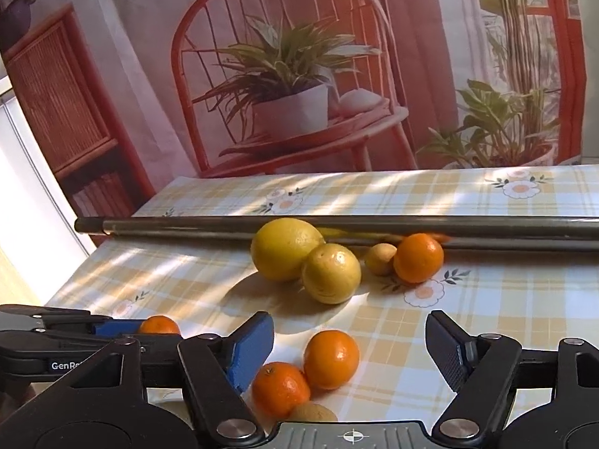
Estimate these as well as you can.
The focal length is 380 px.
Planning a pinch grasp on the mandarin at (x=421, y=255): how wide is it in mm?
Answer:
40 mm
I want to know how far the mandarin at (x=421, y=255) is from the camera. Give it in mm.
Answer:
273 mm
